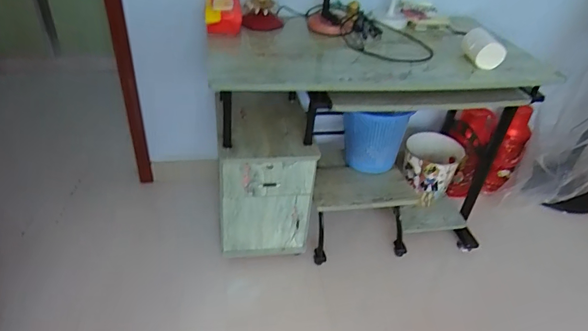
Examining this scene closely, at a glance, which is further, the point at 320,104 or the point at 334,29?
the point at 334,29

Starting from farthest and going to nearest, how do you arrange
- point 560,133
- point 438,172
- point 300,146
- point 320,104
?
1. point 560,133
2. point 438,172
3. point 300,146
4. point 320,104

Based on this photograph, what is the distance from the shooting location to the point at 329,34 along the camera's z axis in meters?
1.35

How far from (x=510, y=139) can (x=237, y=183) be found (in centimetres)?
119.9

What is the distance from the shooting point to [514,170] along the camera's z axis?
1.83m

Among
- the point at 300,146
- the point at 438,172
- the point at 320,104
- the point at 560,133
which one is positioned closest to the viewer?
the point at 320,104

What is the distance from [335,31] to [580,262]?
129.3cm

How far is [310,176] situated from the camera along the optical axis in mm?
1259

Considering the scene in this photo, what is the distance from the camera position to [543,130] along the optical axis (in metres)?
1.74

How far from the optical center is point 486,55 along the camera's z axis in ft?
3.91

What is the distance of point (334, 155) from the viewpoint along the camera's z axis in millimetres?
1624

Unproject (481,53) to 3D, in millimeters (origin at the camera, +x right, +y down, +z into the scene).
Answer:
(529, -317, 1191)

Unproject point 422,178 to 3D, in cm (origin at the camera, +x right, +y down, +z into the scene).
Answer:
(47.5, 4.7, 155.4)

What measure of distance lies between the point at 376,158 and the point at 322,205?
0.28 m

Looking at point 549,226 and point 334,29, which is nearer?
point 334,29

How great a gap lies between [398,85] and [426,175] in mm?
521

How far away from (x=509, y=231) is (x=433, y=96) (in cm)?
86.4

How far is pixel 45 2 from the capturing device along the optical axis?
7.022ft

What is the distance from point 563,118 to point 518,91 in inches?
24.10

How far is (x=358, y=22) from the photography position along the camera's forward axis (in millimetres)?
1446

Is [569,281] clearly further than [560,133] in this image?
No

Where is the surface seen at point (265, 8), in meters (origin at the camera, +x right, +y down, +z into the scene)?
(-0.093, -0.512, 1.354)

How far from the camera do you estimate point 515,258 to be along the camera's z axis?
1593 millimetres
